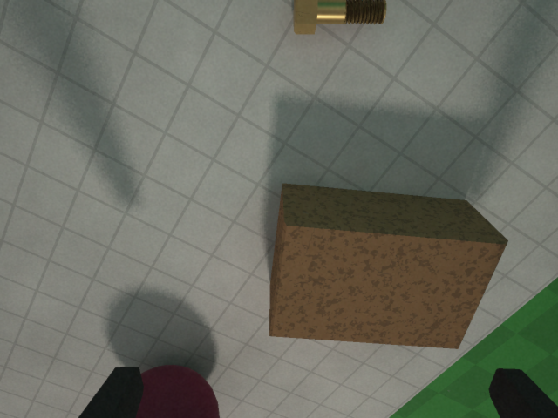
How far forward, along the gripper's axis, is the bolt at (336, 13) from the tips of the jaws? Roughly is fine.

approx. 3cm

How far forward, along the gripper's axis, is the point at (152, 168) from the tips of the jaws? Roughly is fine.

approx. 4cm

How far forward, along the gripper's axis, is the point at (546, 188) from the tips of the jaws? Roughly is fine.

approx. 4cm

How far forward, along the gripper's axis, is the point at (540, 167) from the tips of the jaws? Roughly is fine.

approx. 4cm

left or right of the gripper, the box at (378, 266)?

right

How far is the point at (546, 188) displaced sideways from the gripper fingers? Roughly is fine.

right by 8cm

